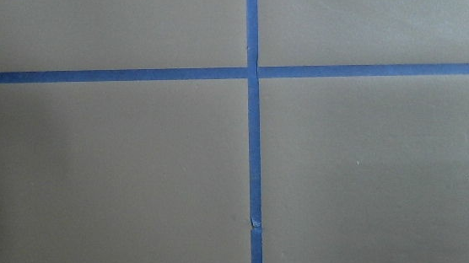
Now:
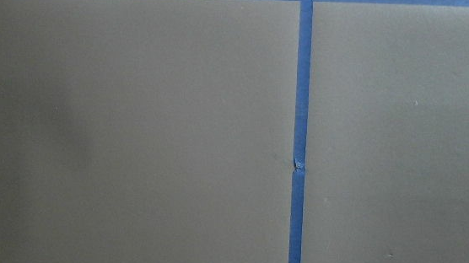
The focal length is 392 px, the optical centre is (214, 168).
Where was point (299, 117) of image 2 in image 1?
[253, 181]
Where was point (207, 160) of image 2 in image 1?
[172, 224]
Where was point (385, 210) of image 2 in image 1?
[338, 261]
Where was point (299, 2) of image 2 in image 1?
[246, 80]
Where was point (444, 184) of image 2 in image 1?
[389, 234]
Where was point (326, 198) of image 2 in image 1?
[283, 253]
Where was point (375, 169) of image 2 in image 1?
[325, 224]
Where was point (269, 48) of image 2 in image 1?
[222, 121]
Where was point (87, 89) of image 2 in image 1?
[60, 165]
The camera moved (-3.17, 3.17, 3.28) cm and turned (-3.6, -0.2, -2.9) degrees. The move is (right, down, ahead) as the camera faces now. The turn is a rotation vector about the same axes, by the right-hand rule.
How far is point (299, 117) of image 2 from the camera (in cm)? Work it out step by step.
Match in image 1: (253, 181)
Lens distortion: small
Without the rotation = (253, 181) rotated by (3.6, 0.2, 2.9) degrees = (254, 158)
Disparity in x = 254 − 299 = -45 px
Pixels from centre = 254 − 214 = 40 px
Depth = (focal length × move right − pixels from centre × move ahead) ÷ disparity = (392 × (-3.17) − 40 × 3.28) ÷ (-45) = (-1242.64 − 131.2) ÷ (-45) = -1373.84 ÷ (-45) = 30.5 cm
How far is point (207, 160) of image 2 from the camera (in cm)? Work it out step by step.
Match in image 1: (172, 224)
Lens distortion: small
Without the rotation = (172, 224) rotated by (3.6, 0.2, 2.9) degrees = (172, 197)
Disparity in y = 197 − 160 = 37 px
Pixels from centre = 197 − 168 = 29 px
Depth = (focal length × move down − pixels from centre × move ahead) ÷ disparity = (392 × 3.17 − 29 × 3.28) ÷ 37 = (1242.64 − 95.12) ÷ 37 = 1147.52 ÷ 37 = 31.0 cm
